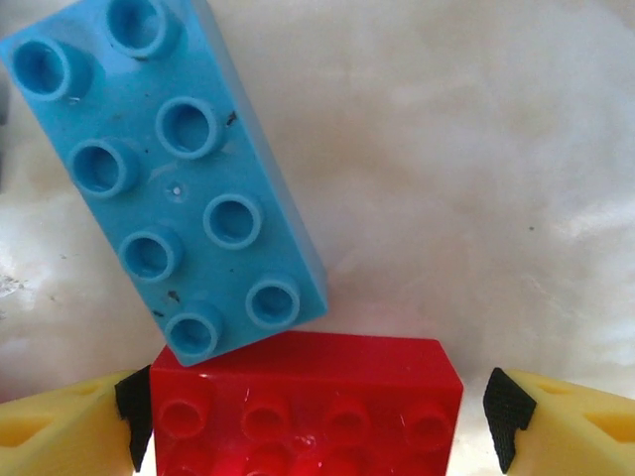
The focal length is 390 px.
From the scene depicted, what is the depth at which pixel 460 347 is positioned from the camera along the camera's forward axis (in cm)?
9.4

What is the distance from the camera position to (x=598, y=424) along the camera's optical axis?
0.229 ft

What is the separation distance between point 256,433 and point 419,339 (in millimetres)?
43

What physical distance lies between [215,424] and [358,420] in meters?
0.029

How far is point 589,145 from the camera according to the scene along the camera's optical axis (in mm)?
82

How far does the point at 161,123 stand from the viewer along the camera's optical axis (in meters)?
0.060

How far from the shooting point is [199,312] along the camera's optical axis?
7.0 centimetres

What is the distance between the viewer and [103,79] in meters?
0.061

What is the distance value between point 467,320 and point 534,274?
0.73 inches

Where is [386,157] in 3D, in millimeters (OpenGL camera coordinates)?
(15, 18, -83)

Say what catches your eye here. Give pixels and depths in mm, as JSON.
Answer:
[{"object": "red lego", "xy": [308, 382], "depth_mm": 77}, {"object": "light blue lego", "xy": [169, 178], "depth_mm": 66}]

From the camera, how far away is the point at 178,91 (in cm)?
6.2

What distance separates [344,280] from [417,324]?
0.068 ft

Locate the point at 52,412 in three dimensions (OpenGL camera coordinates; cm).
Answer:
(-4.8, -3.1, -7.0)

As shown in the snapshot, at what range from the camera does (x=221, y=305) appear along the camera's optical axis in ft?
0.238

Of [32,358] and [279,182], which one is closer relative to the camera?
[279,182]
